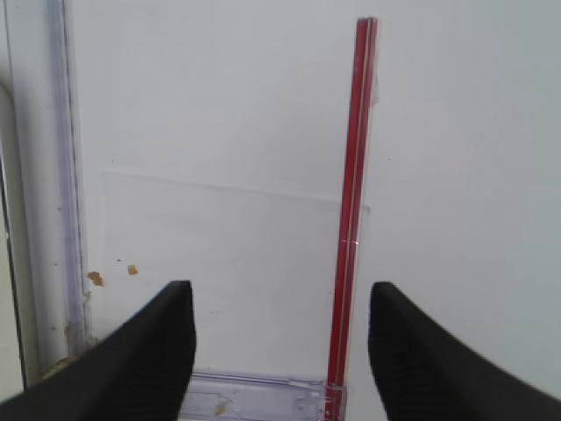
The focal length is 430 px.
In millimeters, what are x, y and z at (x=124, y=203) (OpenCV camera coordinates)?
(-93, 3, 251)

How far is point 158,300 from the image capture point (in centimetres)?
10.4

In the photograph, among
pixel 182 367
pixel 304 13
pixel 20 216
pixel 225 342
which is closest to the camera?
pixel 182 367

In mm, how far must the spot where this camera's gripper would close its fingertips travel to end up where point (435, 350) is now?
47

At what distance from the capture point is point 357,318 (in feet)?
0.855

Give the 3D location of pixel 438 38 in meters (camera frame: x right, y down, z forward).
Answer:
(0.080, -0.081, 0.220)

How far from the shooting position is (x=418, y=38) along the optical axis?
221 millimetres

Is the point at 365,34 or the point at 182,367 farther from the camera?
the point at 365,34

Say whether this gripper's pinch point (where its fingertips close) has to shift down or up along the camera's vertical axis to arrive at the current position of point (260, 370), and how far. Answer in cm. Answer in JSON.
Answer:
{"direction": "down", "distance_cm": 7.7}

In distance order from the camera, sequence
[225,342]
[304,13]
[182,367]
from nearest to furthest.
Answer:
[182,367] → [304,13] → [225,342]

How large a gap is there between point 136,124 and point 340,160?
0.116 meters

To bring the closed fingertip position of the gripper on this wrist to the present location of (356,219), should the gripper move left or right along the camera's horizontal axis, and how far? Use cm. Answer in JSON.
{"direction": "right", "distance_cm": 4.2}

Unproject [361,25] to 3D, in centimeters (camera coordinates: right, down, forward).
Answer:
(4.0, -8.8, 22.1)

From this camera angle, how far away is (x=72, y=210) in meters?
0.254

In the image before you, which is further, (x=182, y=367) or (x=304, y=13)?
(x=304, y=13)

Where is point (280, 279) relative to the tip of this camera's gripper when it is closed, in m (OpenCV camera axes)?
(-0.002, 0.016, 0.138)

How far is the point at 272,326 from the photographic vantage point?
0.869 feet

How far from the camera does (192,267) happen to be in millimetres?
259

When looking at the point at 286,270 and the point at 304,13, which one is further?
the point at 286,270

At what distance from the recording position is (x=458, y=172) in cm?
23.6

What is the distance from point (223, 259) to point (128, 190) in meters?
0.068

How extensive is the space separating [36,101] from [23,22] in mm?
41

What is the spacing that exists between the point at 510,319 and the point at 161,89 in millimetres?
241

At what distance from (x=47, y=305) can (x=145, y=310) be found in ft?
0.691

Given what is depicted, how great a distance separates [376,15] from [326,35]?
0.088ft

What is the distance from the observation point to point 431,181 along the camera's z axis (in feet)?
0.781

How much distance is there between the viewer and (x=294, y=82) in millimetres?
229
